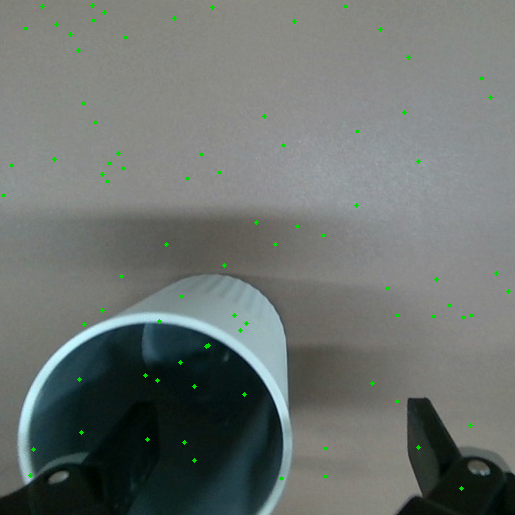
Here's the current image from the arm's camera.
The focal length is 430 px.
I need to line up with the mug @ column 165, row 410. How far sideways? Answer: left 6.0 centimeters
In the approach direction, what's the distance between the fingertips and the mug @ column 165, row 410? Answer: 4.3 centimeters
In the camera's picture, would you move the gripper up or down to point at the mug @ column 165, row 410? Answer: down
